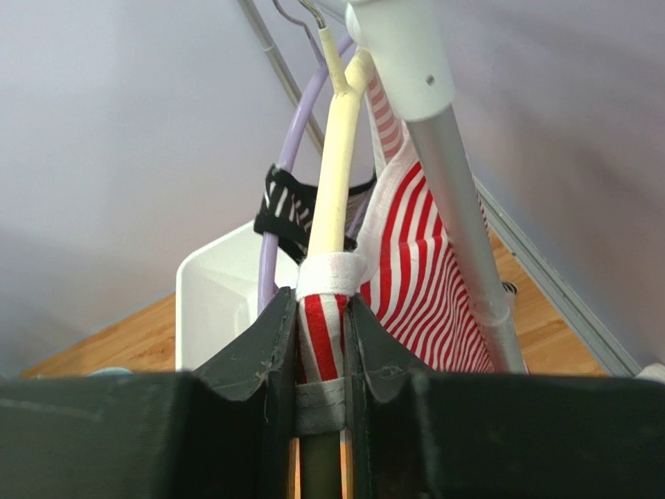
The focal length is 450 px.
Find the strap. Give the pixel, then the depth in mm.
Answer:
[323,344], 119 mm

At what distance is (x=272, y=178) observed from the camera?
28.8cm

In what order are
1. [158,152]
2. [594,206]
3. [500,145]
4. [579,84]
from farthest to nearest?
[158,152] > [500,145] > [594,206] > [579,84]

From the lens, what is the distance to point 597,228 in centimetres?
50.3

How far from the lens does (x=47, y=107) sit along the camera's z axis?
713mm

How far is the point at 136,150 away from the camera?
31.32 inches

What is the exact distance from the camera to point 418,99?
0.171 m

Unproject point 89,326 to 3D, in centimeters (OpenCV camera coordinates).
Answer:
(-57.3, 18.0, 103.6)

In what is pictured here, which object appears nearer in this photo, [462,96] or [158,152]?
[462,96]

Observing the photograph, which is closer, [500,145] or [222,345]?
[500,145]

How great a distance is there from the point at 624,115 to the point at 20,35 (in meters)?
0.780

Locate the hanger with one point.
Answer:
[336, 177]

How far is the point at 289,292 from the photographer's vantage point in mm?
135

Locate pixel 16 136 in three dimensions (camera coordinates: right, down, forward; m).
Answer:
(-0.530, -0.190, 0.730)

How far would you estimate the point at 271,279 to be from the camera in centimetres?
29.3

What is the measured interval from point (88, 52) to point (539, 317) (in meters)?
0.789

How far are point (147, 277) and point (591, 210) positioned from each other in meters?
0.861

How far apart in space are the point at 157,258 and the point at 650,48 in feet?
2.948

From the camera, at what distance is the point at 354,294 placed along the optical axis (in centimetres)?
13.1
